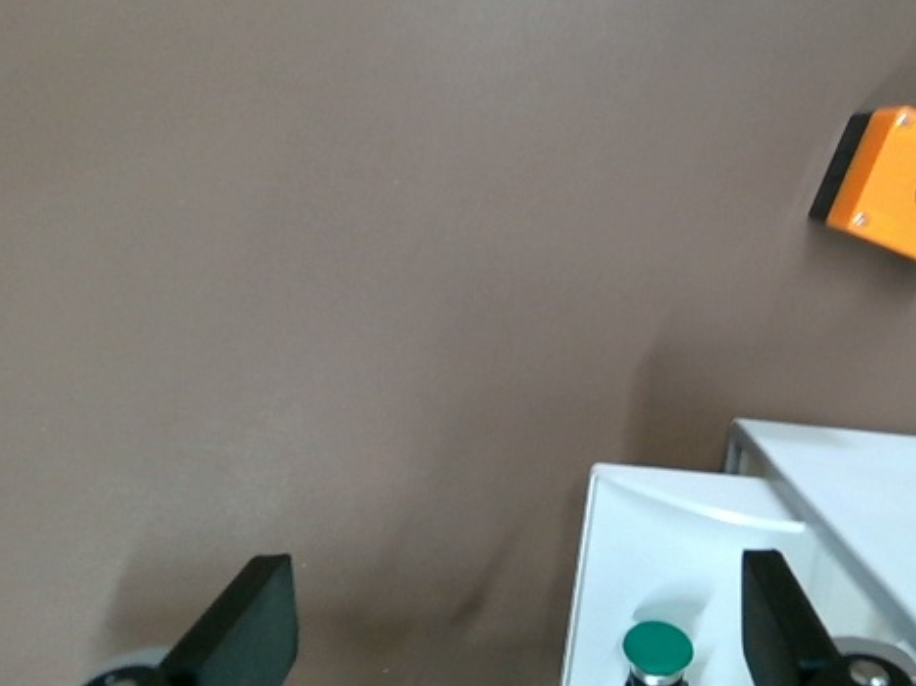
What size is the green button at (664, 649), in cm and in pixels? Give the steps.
Actual size ≈ 3.8 cm
Edge pixels: (624, 649), (691, 649)
Size in pixels = 691 - 624 = 67 px
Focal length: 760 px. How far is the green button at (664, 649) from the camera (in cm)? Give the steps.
Distance from the camera = focal length × actual size / size in pixels = 760 × 3.8 / 67 = 43.1 cm
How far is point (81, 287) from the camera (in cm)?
46.3
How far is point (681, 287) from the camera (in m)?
0.48
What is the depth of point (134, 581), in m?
0.50
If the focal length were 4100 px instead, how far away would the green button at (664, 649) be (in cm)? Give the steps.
Distance from the camera = focal length × actual size / size in pixels = 4100 × 3.8 / 67 = 232.5 cm
